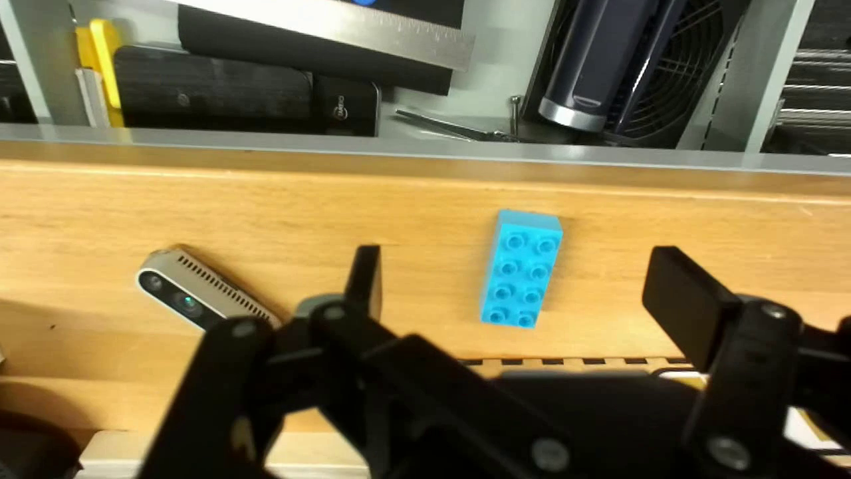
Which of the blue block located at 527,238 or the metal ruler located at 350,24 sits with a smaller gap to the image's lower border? the blue block
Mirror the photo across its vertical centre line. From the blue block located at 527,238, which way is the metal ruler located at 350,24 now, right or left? right
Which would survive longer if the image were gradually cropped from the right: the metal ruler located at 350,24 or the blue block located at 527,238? the metal ruler
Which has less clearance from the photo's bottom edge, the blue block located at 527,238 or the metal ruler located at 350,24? the blue block
